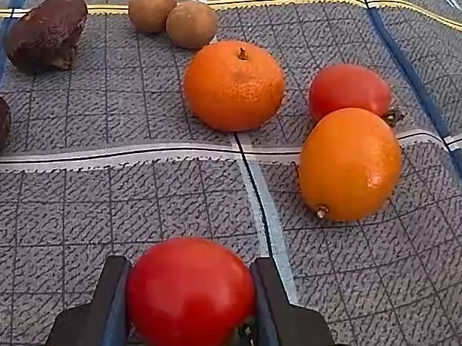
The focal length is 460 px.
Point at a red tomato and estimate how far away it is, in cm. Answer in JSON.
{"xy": [192, 294], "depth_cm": 9.9}
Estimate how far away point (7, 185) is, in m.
0.158
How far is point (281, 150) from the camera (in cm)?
18.4
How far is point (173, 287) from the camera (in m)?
0.100
